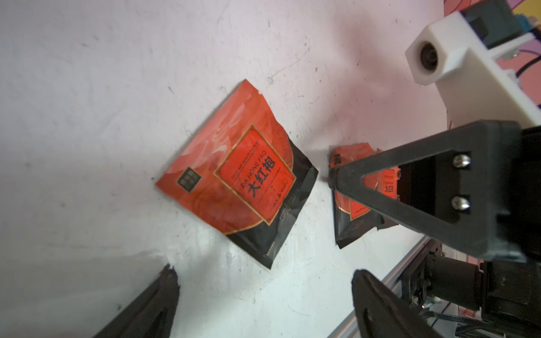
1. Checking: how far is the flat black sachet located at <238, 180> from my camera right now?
Roughly 0.116 m.
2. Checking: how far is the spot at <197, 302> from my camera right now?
Roughly 0.105 m.
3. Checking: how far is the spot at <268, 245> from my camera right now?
Roughly 0.133 m.
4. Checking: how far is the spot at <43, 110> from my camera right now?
Roughly 0.068 m.
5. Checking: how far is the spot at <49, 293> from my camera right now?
Roughly 0.070 m.
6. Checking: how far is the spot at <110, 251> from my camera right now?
Roughly 0.081 m.
